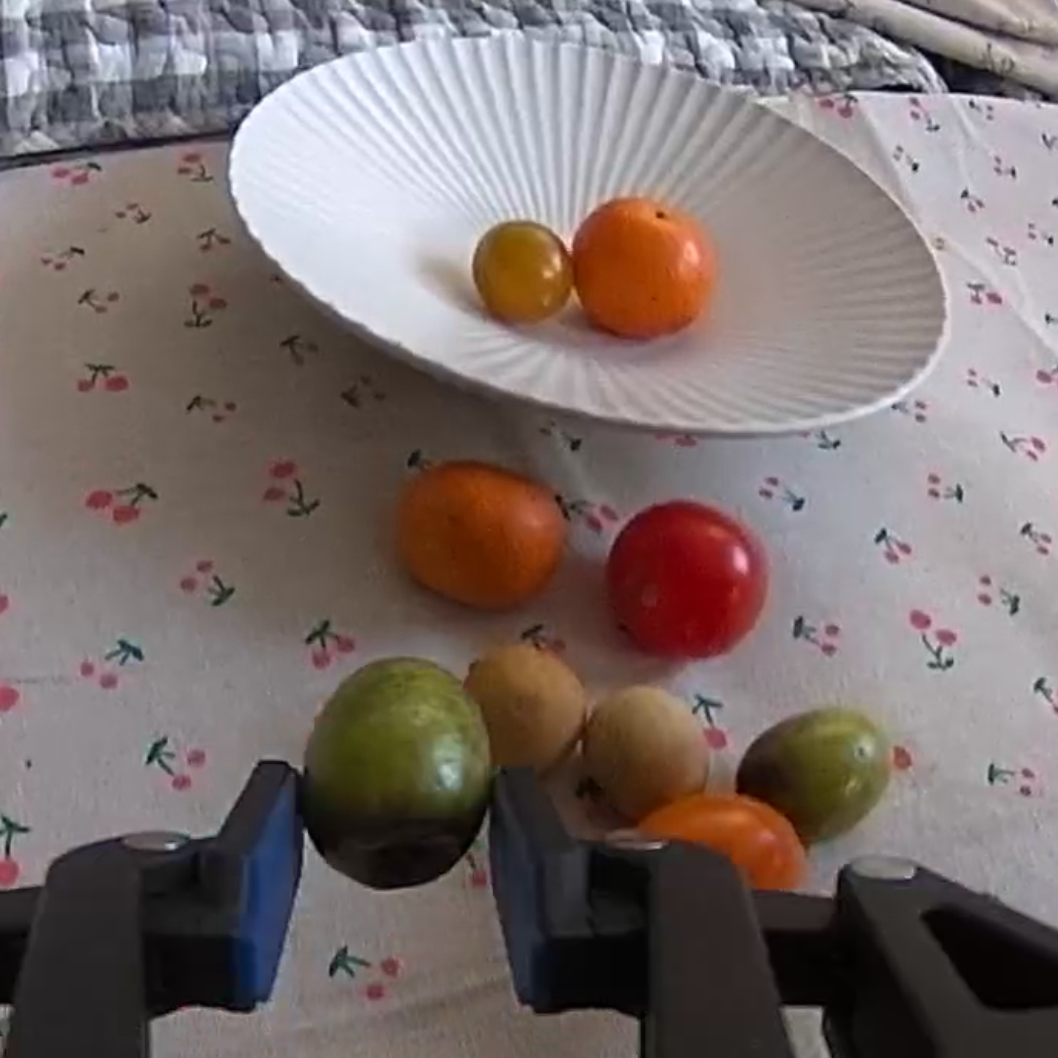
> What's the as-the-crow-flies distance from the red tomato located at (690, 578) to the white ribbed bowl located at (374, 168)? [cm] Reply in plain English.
Straight-line distance, the red tomato located at (690, 578) to the white ribbed bowl located at (374, 168): 17.9 cm.
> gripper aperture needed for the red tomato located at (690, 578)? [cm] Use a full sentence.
The red tomato located at (690, 578) has a width of 3.7 cm.
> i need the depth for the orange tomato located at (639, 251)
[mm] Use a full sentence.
The range from the camera to the orange tomato located at (639, 251) is 316 mm.
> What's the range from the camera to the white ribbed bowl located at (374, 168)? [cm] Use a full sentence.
Seen from the camera, the white ribbed bowl located at (374, 168) lies at a depth of 35.4 cm.
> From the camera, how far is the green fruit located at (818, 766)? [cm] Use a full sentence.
The green fruit located at (818, 766) lies at roughly 21.7 cm from the camera.
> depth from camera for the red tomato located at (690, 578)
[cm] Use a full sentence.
Measured from the camera, the red tomato located at (690, 578) is 24.8 cm away.
